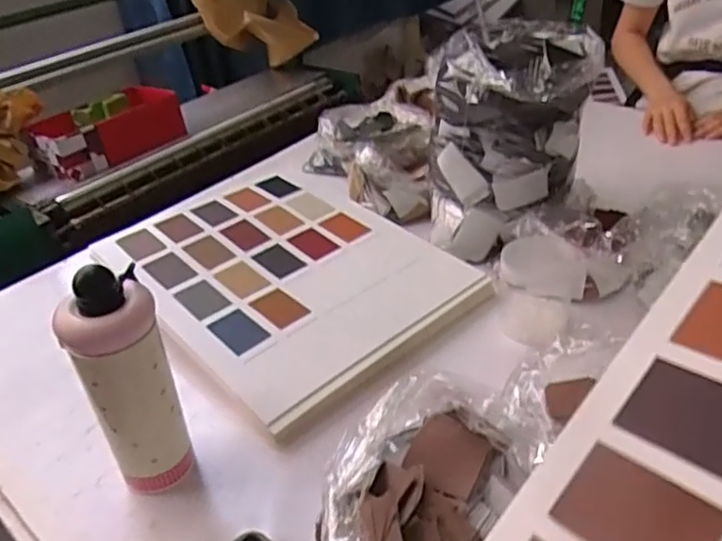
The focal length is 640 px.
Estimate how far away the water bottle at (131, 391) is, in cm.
58.9
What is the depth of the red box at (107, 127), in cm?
129.6
